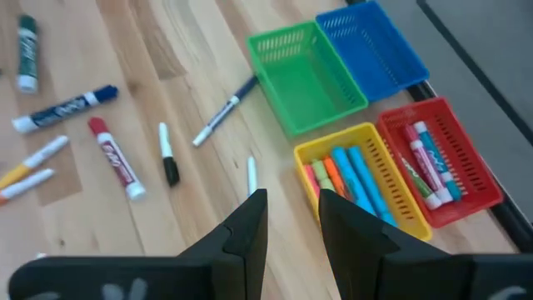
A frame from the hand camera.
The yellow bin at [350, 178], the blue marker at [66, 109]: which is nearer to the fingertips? the yellow bin
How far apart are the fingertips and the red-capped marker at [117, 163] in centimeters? 28.4 centimeters
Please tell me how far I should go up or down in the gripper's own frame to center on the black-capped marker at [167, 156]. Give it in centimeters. down 6.9 centimeters
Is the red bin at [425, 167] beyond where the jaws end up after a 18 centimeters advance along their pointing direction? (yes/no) yes
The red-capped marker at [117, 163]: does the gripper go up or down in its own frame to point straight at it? down
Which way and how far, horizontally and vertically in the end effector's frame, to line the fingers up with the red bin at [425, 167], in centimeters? right 21.2 centimeters / down 9.9 centimeters
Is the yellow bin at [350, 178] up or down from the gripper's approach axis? down
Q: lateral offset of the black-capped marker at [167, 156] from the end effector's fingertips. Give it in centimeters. left 13.6 centimeters
